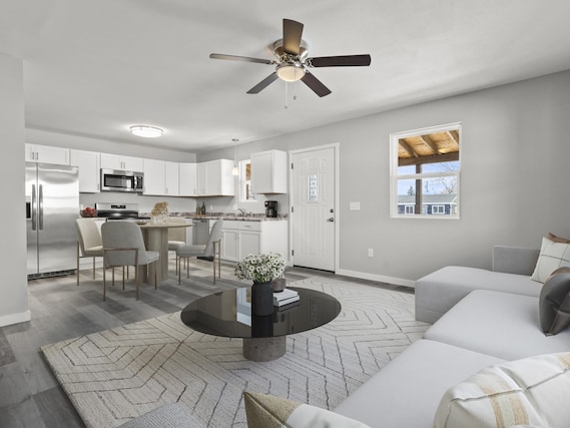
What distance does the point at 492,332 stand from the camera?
161 cm

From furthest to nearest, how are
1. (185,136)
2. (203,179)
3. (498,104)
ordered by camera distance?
(203,179) > (185,136) > (498,104)

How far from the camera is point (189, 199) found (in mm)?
7874

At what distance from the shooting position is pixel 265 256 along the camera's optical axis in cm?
213

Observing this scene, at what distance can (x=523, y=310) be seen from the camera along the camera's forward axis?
6.21ft

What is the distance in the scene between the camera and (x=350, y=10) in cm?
221

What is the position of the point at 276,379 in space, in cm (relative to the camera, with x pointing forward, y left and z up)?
(197, 5, -103)

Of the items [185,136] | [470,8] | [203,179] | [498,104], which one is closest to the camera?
[470,8]

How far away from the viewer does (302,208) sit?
5536 mm

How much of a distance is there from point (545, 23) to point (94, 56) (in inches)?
146

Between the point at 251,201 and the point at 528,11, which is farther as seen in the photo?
the point at 251,201

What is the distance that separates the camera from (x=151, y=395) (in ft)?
6.01

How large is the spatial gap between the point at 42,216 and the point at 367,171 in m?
4.90

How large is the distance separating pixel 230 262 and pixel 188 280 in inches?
60.8

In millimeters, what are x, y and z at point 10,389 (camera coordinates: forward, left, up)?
(1914, 1603, -1026)

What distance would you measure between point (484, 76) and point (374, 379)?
335cm

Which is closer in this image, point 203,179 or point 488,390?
point 488,390

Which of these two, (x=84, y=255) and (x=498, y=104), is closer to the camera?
(x=498, y=104)

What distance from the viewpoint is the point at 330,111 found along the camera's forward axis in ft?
14.6

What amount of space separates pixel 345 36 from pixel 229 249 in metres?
4.46

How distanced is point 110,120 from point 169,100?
1534 millimetres

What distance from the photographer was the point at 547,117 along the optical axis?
3.16 meters

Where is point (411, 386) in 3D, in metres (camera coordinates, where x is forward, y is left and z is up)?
(1.12, -0.45, -0.61)
